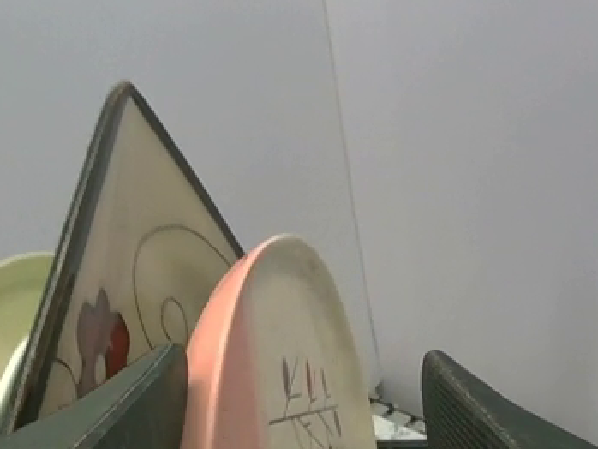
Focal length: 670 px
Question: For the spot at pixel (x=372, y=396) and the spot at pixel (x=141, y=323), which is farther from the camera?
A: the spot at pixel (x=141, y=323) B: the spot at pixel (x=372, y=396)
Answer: B

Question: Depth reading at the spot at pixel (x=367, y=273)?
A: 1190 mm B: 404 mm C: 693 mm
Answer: C

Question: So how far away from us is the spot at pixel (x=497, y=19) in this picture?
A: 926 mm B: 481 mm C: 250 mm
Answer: B

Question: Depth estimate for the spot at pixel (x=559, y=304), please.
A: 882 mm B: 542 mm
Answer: B

